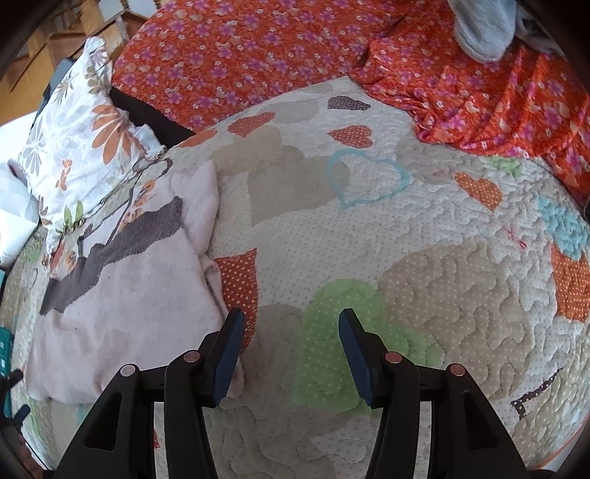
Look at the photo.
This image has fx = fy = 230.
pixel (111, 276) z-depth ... 15.5 centimeters
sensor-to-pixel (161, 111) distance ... 37.4 centimeters
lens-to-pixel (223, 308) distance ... 14.8 centimeters
